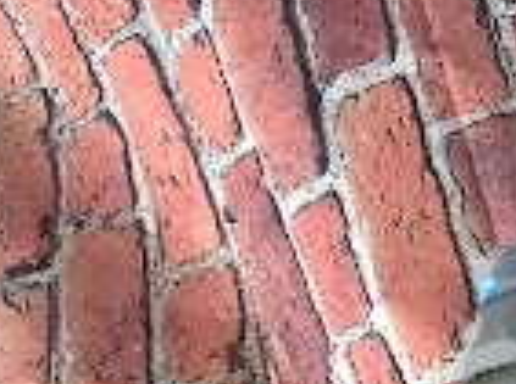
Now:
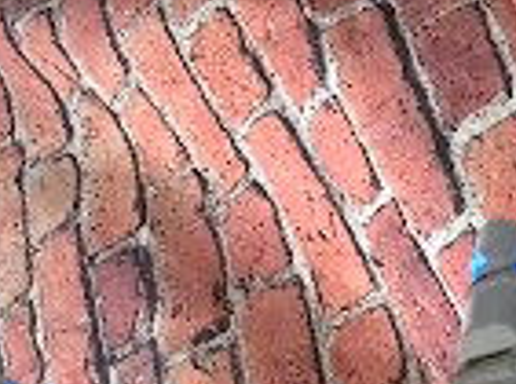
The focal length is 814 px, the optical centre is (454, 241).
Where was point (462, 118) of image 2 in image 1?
[339, 74]
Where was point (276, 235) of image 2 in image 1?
[122, 173]
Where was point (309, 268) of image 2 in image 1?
[154, 214]
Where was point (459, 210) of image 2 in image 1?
[322, 170]
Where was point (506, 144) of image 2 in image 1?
[382, 108]
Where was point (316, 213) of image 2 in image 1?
[169, 155]
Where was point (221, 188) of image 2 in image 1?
[69, 113]
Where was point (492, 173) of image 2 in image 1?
[363, 136]
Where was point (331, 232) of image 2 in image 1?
[183, 177]
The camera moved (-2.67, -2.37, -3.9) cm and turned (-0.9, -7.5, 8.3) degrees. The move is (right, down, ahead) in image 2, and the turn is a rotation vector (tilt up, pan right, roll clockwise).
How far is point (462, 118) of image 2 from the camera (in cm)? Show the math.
In image 1: (339, 74)
Lens distortion: small, but non-square pixels can throw off triangulation
Estimated depth ~ 61.1 cm
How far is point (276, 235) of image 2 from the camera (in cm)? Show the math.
In image 1: (122, 173)
Lens distortion: small, but non-square pixels can throw off triangulation
Estimated depth ~ 74.2 cm
